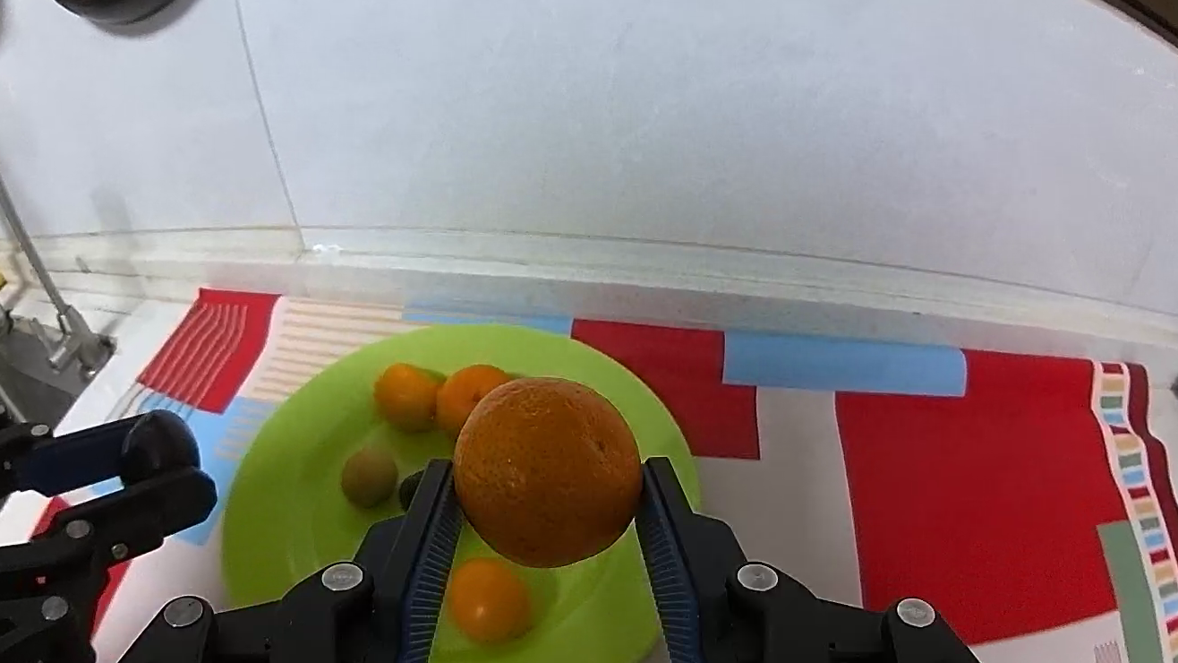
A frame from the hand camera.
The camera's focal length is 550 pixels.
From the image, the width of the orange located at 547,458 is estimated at 37 mm.
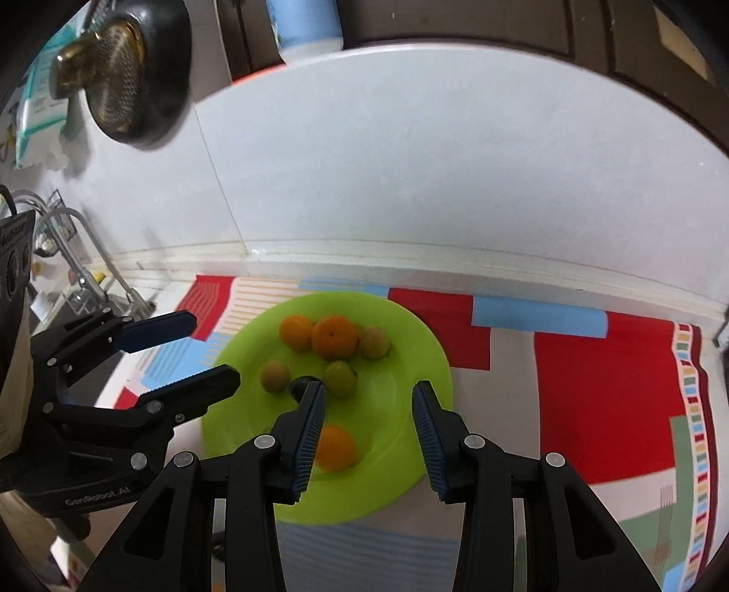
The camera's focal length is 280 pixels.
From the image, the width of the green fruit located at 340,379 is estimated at 26 mm.
